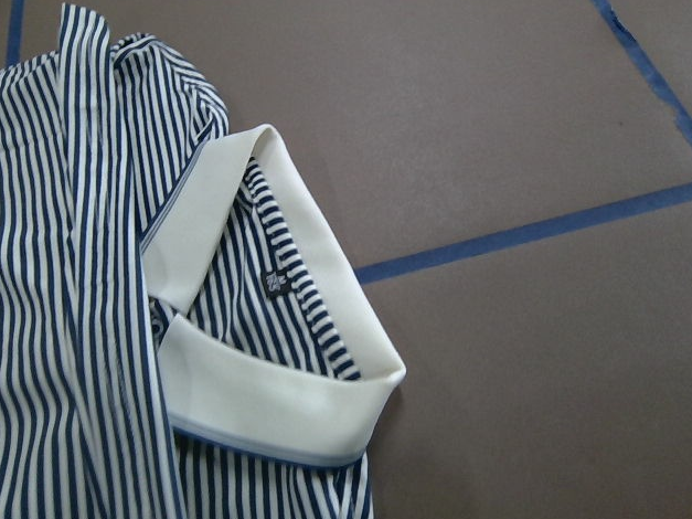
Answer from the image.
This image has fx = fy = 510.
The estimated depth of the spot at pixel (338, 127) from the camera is 12.2 inches.
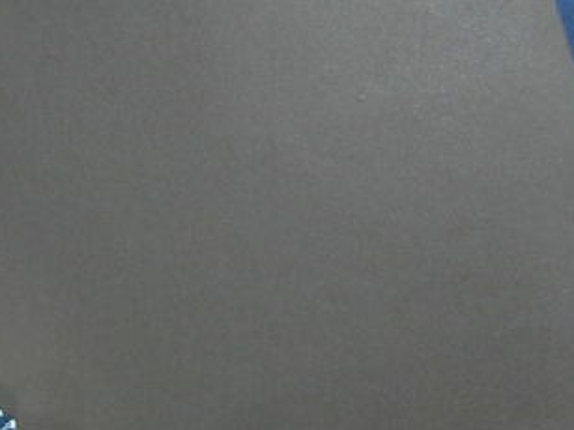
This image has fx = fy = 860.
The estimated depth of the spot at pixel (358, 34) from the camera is 11.2 inches.
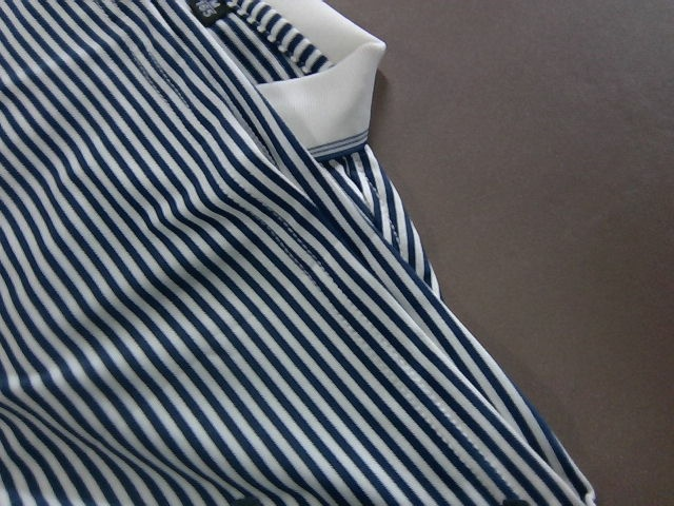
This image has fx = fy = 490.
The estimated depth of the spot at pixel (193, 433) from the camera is 6.7 inches.
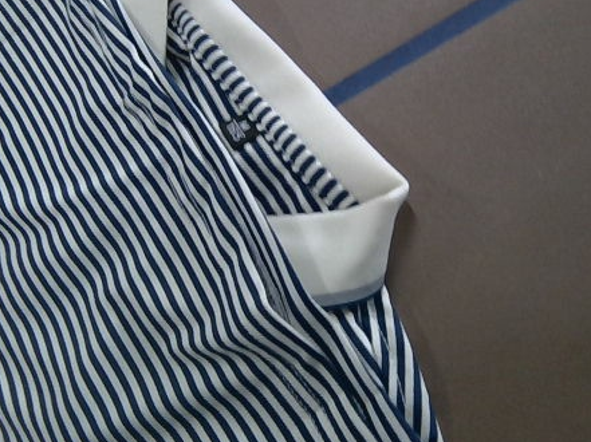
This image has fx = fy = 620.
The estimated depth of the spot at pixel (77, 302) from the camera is 11.0 inches.
